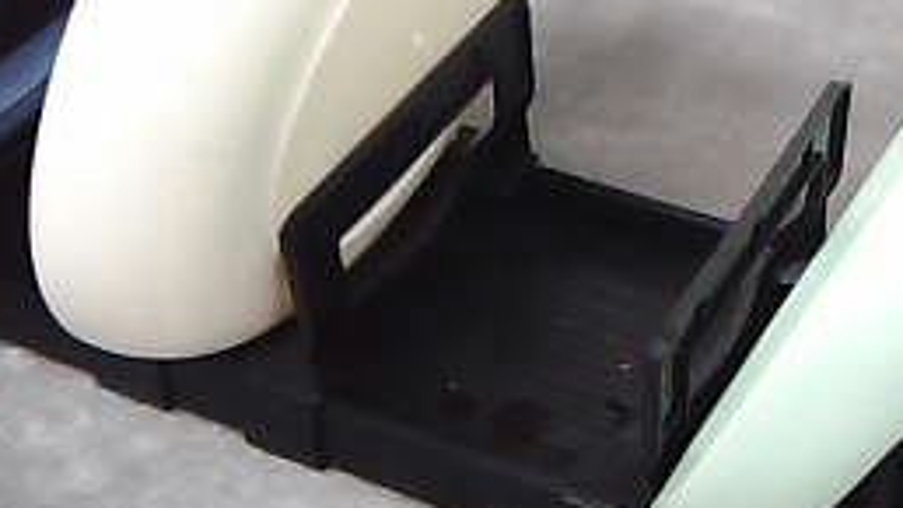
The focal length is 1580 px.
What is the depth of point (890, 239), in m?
0.232
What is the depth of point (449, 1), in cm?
37.0
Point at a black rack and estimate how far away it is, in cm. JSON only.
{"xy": [516, 366], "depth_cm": 41.6}
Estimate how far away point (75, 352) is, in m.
0.420
